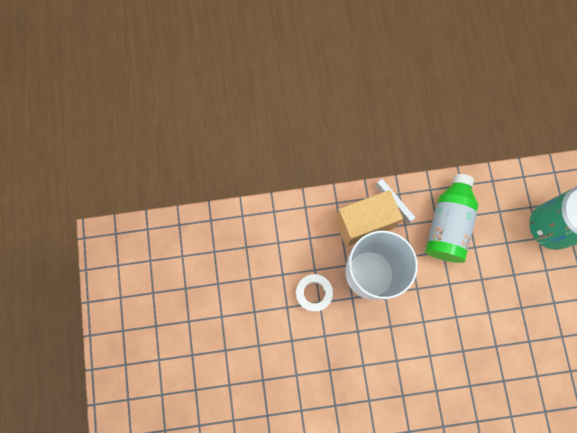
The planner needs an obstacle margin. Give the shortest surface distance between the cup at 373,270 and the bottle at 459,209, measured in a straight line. 45 millimetres.
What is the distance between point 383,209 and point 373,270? 108 millimetres.
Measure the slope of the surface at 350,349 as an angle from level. 0°.
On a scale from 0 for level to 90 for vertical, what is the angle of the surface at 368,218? 0°.
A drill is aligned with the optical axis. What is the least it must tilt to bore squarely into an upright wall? 78°.
